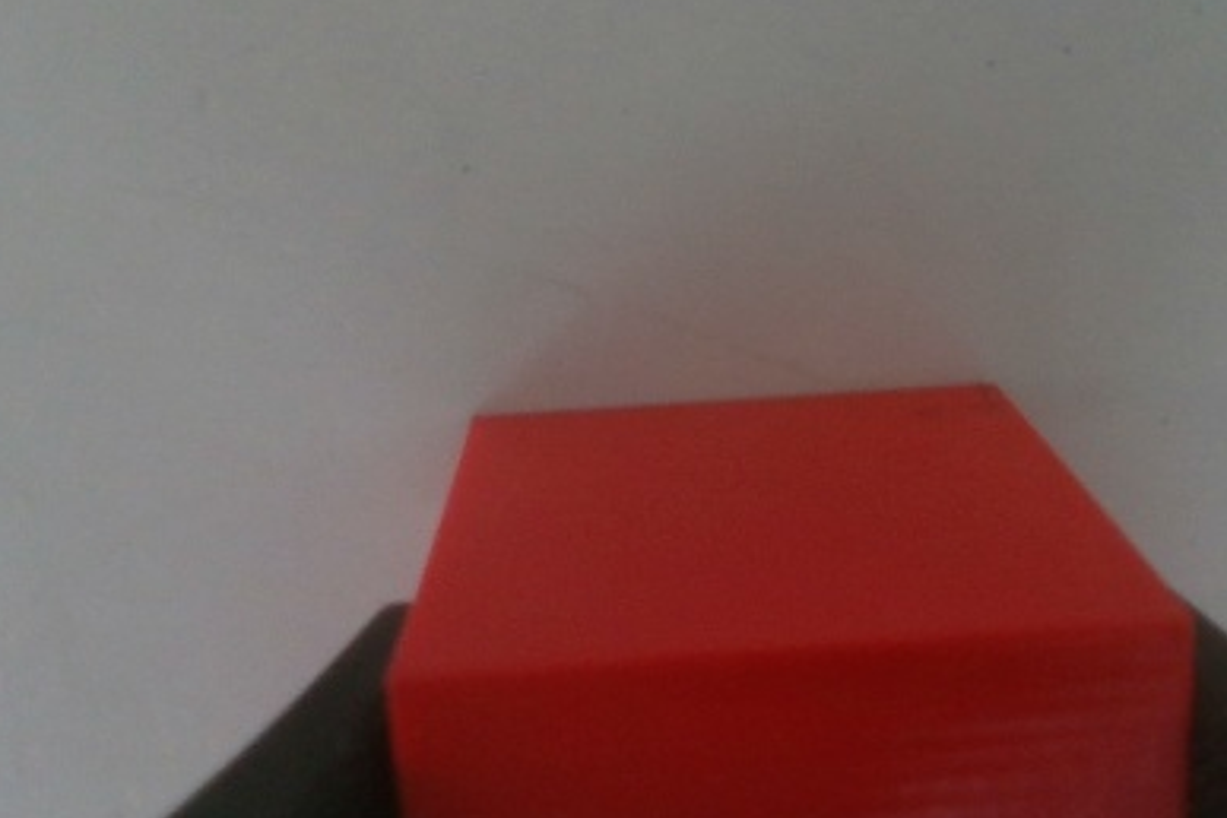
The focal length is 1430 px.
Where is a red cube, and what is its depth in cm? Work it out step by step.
Pixel: (791, 680)
Edges: (397, 653), (1190, 653)
Size in the image = 1190 - 397 = 793 px
Real size ≈ 5.3 cm
Depth = focal length · real size / size in the image = 1430 · 5.3 / 793 = 9.6 cm
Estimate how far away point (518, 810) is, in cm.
9.0
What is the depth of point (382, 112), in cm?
12.7
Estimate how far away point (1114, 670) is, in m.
0.10
